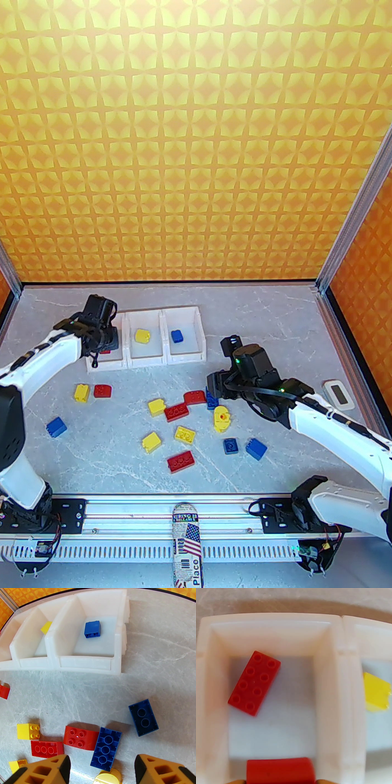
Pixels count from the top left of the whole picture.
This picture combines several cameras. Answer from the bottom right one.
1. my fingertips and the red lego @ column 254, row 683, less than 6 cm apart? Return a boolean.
false
